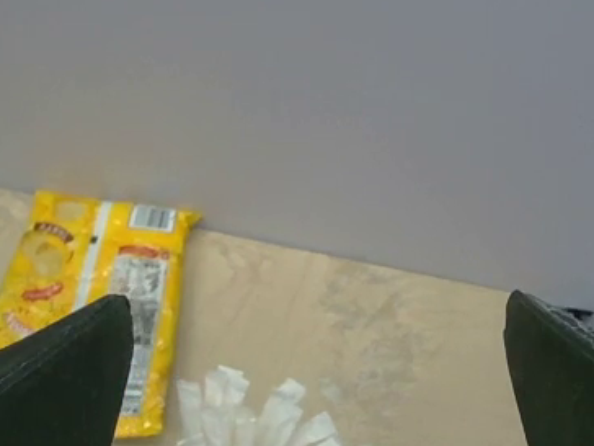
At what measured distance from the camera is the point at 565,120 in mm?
496

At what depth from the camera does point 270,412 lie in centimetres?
36.5

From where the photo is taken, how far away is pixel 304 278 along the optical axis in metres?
0.675

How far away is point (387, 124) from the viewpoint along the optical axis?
53.0 centimetres

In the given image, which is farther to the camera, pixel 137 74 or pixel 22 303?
pixel 22 303

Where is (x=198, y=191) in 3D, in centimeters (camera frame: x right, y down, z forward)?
(-9.7, -3.1, 64.0)

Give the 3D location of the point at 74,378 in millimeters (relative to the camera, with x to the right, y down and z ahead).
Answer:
(-40, 28, 115)

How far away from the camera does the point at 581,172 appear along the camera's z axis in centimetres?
53.9

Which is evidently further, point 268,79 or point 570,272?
point 570,272

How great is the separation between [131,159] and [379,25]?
28.0 cm

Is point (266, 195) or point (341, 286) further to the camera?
point (341, 286)

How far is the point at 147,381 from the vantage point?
560mm

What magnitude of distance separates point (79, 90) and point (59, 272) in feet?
0.558

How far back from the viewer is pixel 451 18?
1.444 ft

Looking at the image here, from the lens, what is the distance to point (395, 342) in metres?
0.650

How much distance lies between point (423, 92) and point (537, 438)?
40.2 cm

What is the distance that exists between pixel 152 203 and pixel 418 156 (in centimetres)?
27.8
